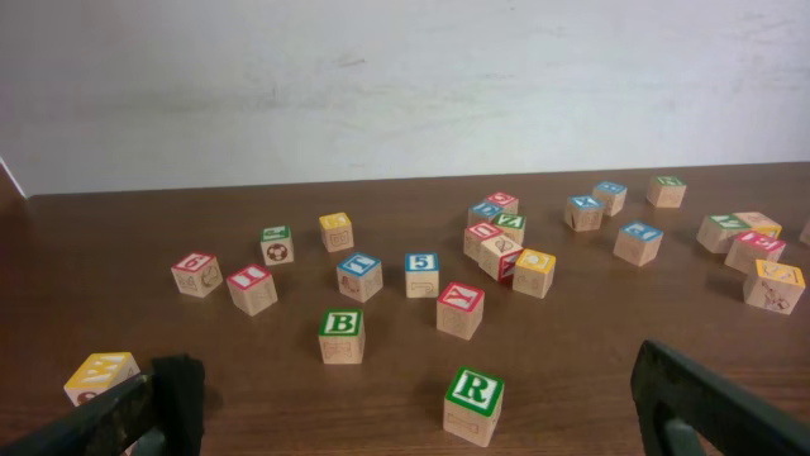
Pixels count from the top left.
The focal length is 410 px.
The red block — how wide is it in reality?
Something like 1.5 in.
